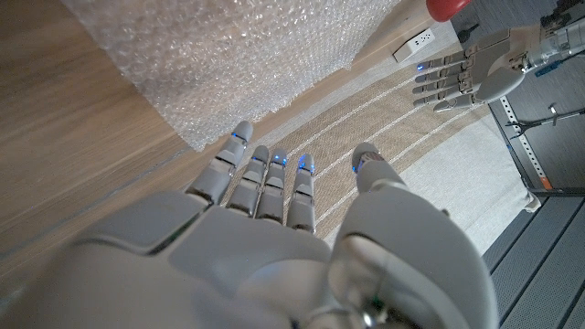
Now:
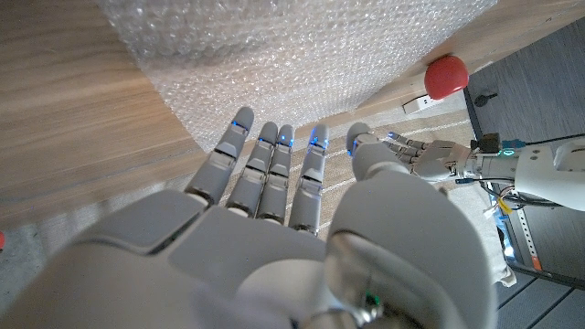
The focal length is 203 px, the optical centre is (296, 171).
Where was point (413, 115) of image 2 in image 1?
[406, 62]
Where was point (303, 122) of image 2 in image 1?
[299, 89]
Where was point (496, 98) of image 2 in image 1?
[479, 27]
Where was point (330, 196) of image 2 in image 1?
[339, 168]
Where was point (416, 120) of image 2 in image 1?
[410, 66]
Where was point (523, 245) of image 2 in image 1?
[530, 170]
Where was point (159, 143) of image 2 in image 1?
[136, 147]
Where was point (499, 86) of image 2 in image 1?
[479, 15]
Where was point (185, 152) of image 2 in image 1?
[172, 156]
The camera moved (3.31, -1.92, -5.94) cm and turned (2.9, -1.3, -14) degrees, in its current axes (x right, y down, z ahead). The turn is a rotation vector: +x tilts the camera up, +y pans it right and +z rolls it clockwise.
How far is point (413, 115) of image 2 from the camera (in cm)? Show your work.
Match in image 1: (406, 62)
Lens distortion: small, but non-square pixels can throw off triangulation
Depth ≈ 90.0 cm
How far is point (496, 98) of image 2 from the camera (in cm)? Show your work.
Match in image 1: (479, 27)
Lens distortion: small, but non-square pixels can throw off triangulation
Depth ≈ 167.4 cm
